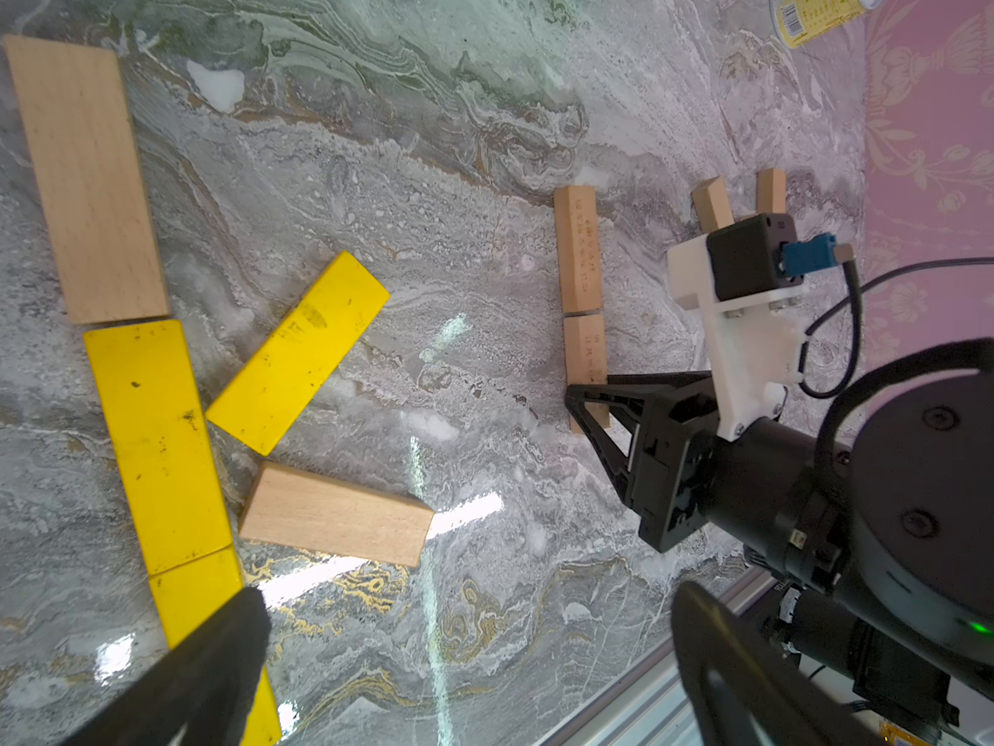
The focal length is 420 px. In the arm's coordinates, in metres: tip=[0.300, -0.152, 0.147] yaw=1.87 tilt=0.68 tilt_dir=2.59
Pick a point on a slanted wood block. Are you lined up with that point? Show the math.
Slanted wood block: pixel (338, 513)
Spot straight below the gripper: (332, 463)
Gap right in the picture ≈ -0.001 m
Gap up in the picture ≈ -0.019 m
Picture right, in the arm's axes = (cos(yaw), sin(yaw)) = (cos(1.87), sin(1.87)) = (-0.295, 0.956)
Picture up, in the arm's axes = (-sin(yaw), cos(yaw)) = (-0.956, -0.295)
Move = gap right × picture right + gap up × picture up = -0.001 × (-0.295, 0.956) + (-0.019) × (-0.956, -0.295) = (0.018, 0.005) m
New position = tip + move = (0.300, -0.152) + (0.018, 0.005) = (0.318, -0.147) m
Length of the move = √(0.018² + 0.005²) = 0.019 m
Lined up (within 0.02 m)? 0.019 < 0.02, so yes
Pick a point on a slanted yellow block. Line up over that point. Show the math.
Slanted yellow block: pixel (299, 351)
Spot straight below the gripper: (332, 463)
Gap right in the picture ≈ -0.016 m
Gap up in the picture ≈ 0.052 m
Picture right, in the arm's axes = (cos(yaw), sin(yaw)) = (cos(1.87), sin(1.87)) = (-0.295, 0.956)
Picture up, in the arm's axes = (-sin(yaw), cos(yaw)) = (-0.956, -0.295)
Move = gap right × picture right + gap up × picture up = -0.016 × (-0.295, 0.956) + 0.052 × (-0.956, -0.295) = (-0.045, -0.031) m
New position = tip + move = (0.300, -0.152) + (-0.045, -0.031) = (0.255, -0.183) m
Length of the move = √((-0.045)² + (-0.031)²) = 0.055 m
Lined up to begin with (within 0.02 m)? 0.055 ≥ 0.02, so no
